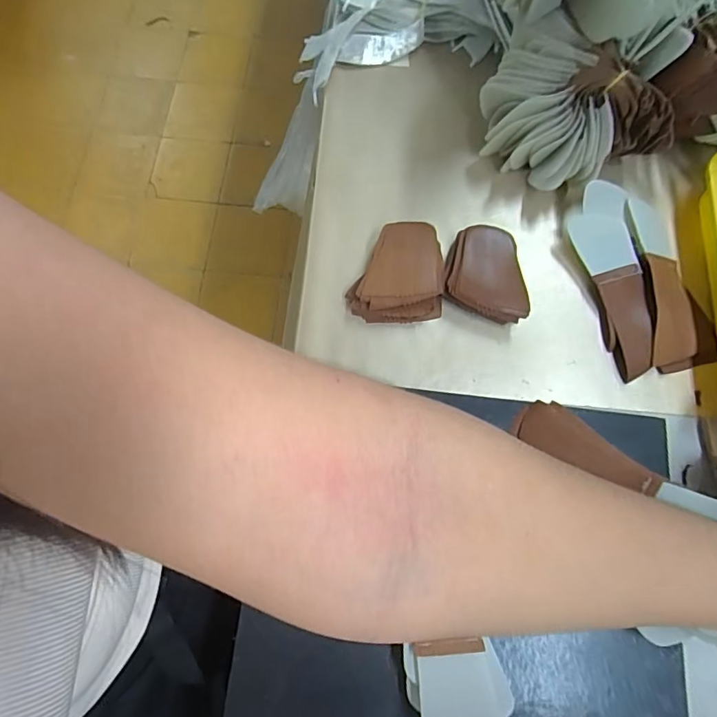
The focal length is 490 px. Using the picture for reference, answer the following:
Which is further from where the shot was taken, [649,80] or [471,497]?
[649,80]

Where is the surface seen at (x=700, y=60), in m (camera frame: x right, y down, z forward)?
(0.279, -0.243, 0.397)

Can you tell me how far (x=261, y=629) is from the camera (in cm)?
33.5

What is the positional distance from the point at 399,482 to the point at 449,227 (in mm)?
351

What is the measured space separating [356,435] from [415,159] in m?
0.414

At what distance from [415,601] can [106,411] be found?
106 millimetres

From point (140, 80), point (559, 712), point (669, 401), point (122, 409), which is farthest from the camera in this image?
point (140, 80)

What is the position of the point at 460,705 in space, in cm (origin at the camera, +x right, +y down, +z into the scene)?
(6.5, 22.0, 30.9)

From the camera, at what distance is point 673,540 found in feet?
0.644

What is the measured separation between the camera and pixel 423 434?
159 millimetres

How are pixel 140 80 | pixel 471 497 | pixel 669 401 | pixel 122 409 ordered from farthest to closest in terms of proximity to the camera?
pixel 140 80 > pixel 669 401 > pixel 471 497 > pixel 122 409

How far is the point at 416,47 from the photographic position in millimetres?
517

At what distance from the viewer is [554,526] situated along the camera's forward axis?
0.169 meters

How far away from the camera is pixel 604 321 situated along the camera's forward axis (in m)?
0.431

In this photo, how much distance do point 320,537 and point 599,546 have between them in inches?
4.16

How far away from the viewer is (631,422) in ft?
1.276

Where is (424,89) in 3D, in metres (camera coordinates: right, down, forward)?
(0.069, -0.283, 0.513)

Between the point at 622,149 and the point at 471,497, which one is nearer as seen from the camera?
the point at 471,497

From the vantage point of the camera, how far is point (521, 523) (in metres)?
0.163

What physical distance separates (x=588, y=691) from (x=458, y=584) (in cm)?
25.9

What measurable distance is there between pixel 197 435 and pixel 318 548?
47 millimetres

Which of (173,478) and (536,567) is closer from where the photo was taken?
(173,478)

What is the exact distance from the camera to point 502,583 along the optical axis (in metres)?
0.160
